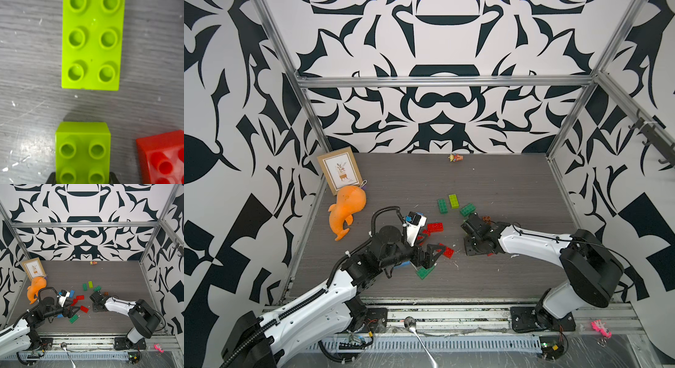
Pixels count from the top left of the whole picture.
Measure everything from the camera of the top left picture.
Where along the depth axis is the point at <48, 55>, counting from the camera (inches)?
Estimated at 3.7 in.
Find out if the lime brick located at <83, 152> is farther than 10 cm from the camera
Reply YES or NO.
NO.
